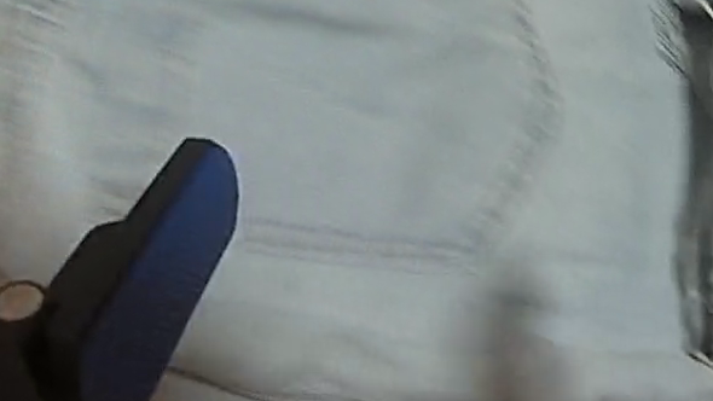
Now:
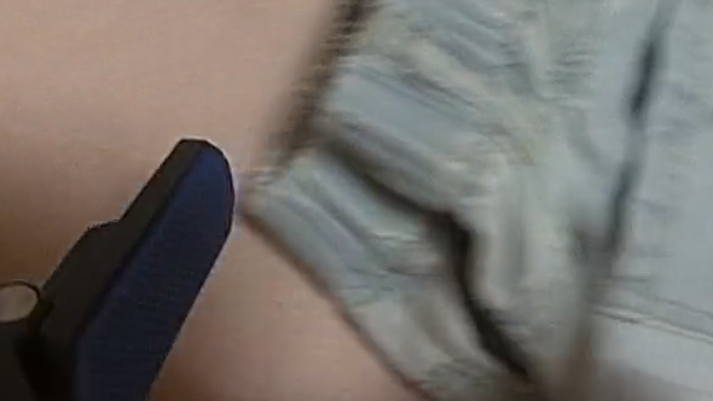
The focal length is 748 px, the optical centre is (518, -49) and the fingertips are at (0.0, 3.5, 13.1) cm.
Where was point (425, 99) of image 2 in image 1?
out of view
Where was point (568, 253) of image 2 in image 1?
[49, 170]
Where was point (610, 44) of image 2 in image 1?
out of view
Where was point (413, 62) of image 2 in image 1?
out of view
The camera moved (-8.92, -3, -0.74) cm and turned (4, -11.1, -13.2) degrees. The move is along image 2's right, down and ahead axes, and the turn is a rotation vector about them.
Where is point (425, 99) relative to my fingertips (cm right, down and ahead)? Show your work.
In image 1: out of view, so can't triangulate
Depth by eye ≈ 14.1 cm
Right of the camera = (x − centre x) × depth ÷ focal length = (425 − 518) × 14.1 ÷ 748 = -1.8 cm
Down from the camera = (y − centre y) × depth ÷ focal length = (99 − (-49)) × 14.1 ÷ 748 = 2.8 cm
From the fingertips = (right, down, depth) − fingertips = (-1.8, 2.8, 14.1) − (0.0, 3.5, 13.1) = (-1.8, -0.7, 1.0) cm
Is that point where the fingertips would close? maybe
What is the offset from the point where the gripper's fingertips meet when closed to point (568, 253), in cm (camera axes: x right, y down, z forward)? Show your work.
In image 1: (49, 170)
Lens distortion: too large to triangulate
Depth by eye ≈ 14.9 cm
Right of the camera ≈ 1.1 cm
Down from the camera ≈ 6.4 cm
From the fingertips = (right, down, depth) − fingertips = (1.1, 6.4, 14.9) − (0.0, 3.5, 13.1) = (1.1, 2.9, 1.8) cm
Is that point where the fingertips would close? no
